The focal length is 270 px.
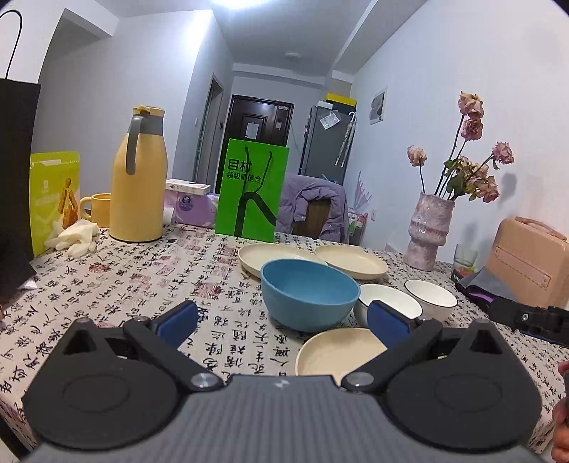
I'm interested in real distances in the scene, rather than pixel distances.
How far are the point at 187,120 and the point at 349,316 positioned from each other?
3.16 metres

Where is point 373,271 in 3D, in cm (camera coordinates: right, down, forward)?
(24.1, 9.2, 68.0)

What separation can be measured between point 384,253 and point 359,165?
85.53 inches

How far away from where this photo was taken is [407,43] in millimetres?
1687

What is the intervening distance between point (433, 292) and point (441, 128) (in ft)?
4.14

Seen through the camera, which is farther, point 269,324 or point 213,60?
point 213,60

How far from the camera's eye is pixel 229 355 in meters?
0.30

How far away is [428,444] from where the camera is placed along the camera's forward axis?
1.36 inches

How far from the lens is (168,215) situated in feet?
2.38

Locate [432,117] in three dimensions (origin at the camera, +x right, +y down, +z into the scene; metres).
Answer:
(0.954, -0.764, 1.379)

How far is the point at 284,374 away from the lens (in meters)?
0.28

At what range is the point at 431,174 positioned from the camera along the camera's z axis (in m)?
1.38

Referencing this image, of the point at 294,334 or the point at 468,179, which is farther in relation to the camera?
the point at 468,179

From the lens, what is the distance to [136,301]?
35.5cm

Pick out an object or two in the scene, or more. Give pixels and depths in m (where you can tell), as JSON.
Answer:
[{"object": "green paper bag", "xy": [250, 192], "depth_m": 0.746}, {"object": "blue bowl", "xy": [308, 298]}, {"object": "yellow thermos jug", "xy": [138, 191], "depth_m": 0.535}, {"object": "cream plate", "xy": [338, 351], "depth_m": 0.334}, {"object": "yellow mug", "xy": [94, 210], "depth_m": 0.597}]

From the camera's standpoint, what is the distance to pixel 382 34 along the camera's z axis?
2066 mm

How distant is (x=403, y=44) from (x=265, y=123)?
11.292 feet

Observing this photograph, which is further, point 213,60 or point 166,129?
point 213,60
